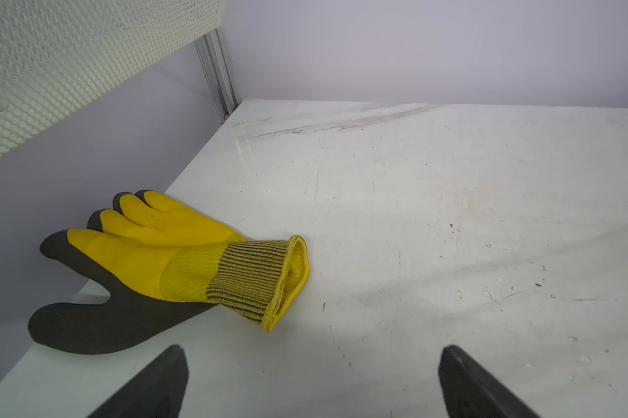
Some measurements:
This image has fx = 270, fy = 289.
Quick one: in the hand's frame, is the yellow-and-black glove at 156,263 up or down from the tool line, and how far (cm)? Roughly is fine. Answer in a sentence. The gripper's vertical error to the yellow-and-black glove at 156,263, expressed in its own frame, is 4cm down.
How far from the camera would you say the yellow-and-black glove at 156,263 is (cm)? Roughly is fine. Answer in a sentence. The camera is separated from the yellow-and-black glove at 156,263 by 20cm.
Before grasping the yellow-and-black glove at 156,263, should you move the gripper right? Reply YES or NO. NO
